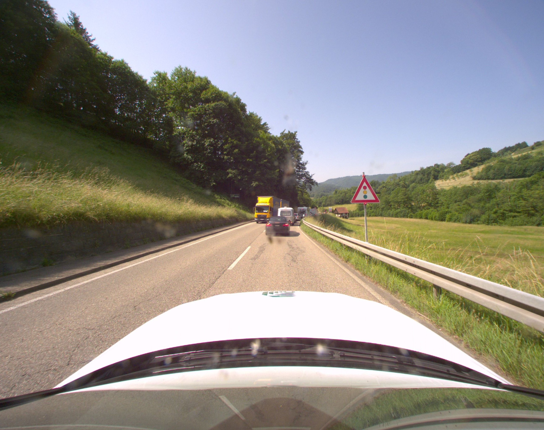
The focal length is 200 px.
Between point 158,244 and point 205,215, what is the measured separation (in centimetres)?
915

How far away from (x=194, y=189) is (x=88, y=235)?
30.0 m

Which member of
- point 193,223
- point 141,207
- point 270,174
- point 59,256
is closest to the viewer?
point 59,256

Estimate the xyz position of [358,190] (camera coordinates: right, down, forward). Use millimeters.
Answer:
(2300, -636, 5690)

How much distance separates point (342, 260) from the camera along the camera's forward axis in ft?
21.6

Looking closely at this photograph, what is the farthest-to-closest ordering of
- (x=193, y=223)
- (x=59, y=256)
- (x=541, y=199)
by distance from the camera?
(x=541, y=199), (x=193, y=223), (x=59, y=256)

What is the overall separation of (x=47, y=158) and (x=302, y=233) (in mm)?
19999

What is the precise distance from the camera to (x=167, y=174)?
127 ft

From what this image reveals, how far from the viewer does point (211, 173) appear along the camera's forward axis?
43.0 meters

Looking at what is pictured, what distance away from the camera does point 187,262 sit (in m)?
6.54

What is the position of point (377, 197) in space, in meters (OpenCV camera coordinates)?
(3.05, -0.50, 6.08)

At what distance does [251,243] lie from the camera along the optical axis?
1045cm

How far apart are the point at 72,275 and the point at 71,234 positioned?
250 centimetres

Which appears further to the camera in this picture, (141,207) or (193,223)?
(193,223)

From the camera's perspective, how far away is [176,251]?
8499mm

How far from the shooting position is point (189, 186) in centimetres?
3612

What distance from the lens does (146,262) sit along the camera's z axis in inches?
264

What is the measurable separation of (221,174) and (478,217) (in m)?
96.9

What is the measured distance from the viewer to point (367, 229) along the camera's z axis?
201 feet

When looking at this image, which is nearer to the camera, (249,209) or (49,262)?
(49,262)

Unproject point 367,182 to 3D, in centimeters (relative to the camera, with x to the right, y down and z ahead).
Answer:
(257, -86, 569)

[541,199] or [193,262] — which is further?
[541,199]

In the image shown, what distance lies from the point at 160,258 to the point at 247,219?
28275 millimetres
